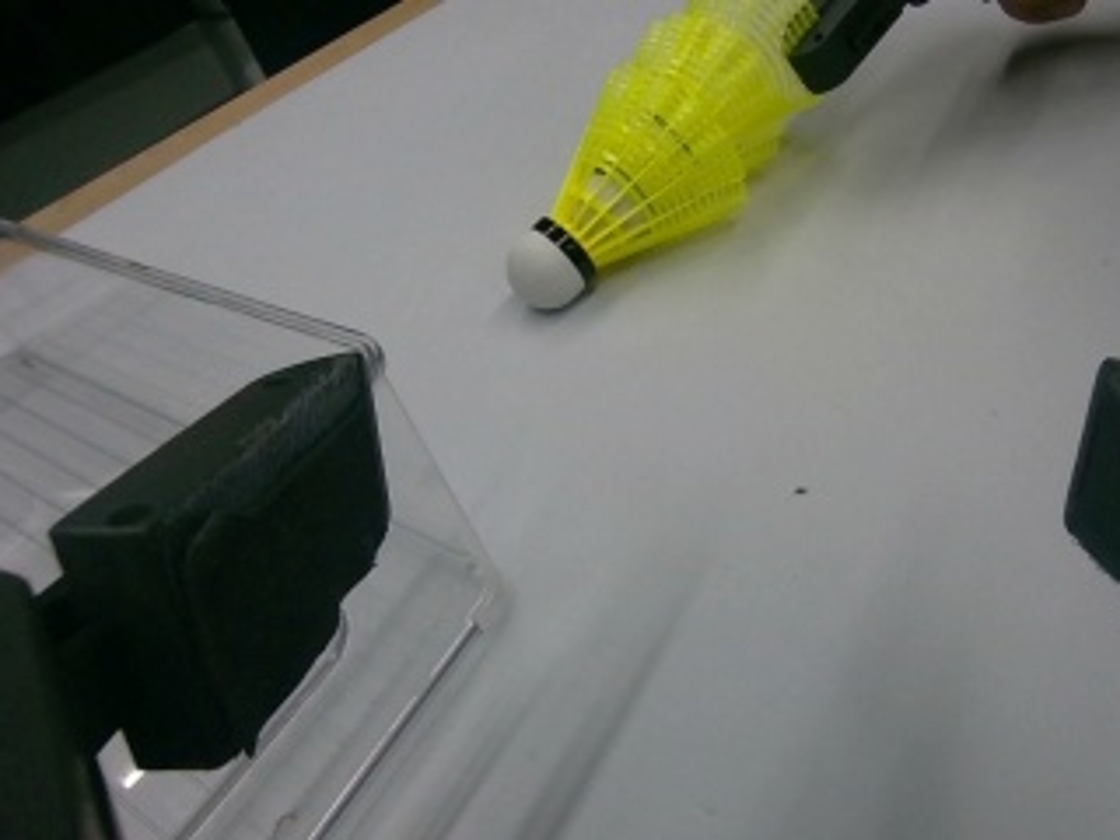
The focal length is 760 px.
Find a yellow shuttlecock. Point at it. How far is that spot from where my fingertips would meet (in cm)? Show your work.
Where the fingertips would meet: at (743, 433), depth ≈ 11.2 cm
Yellow shuttlecock: at (698, 103), depth ≈ 25.2 cm
Forward = object depth − fingertip depth = 25.2 − 11.2 = 14.0 cm
Right of the fingertips ≈ -0.2 cm
Down from the fingertips ≈ -10.8 cm
Straight-line distance = √(forward² + right² + down²) = √(14.0² + (-0.2)² + (-10.8)²) = 17.7 cm
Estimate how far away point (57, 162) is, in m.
1.425
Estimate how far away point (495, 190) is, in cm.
32.8
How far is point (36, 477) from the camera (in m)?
0.243
